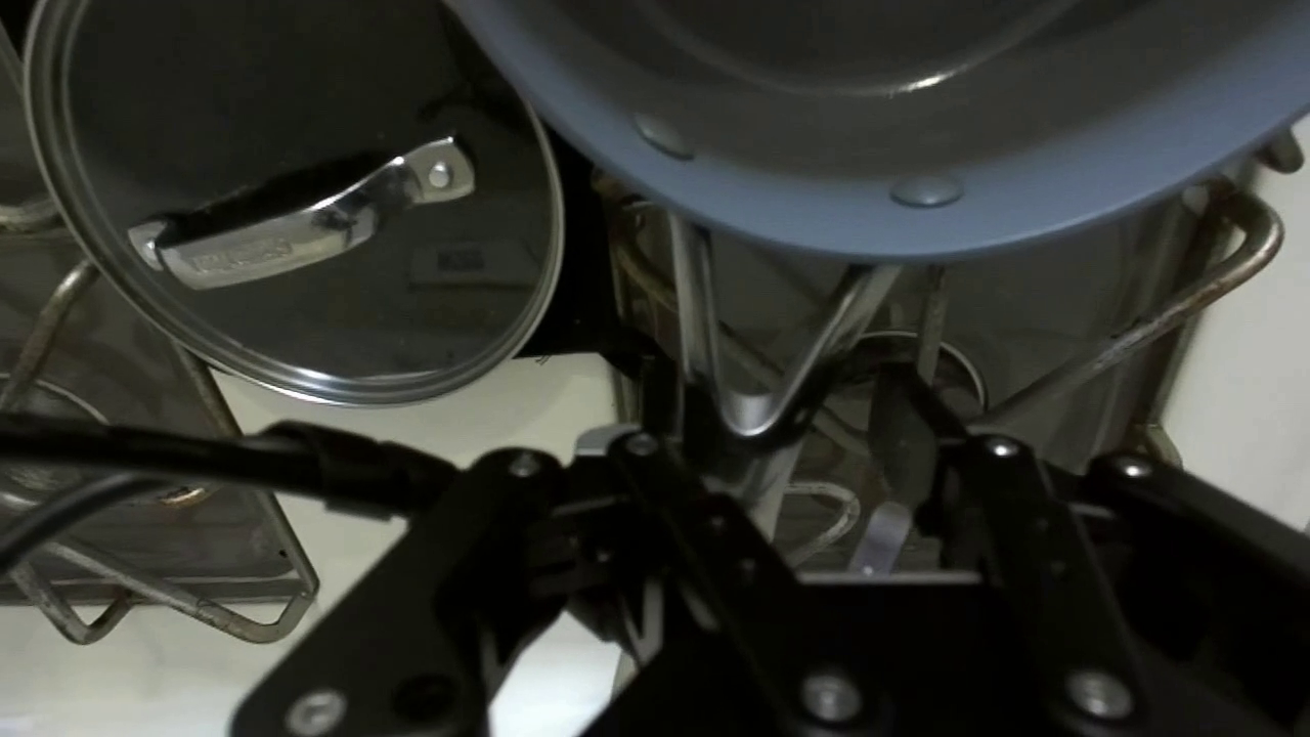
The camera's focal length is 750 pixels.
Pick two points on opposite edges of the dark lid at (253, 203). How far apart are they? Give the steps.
Actual span ≈ 17.1 cm
Edge pixels: (57, 203), (563, 203)
Apparent span = 563 - 57 = 506 px
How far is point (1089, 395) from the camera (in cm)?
29.0
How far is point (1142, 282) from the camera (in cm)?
26.4
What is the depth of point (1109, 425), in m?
0.297
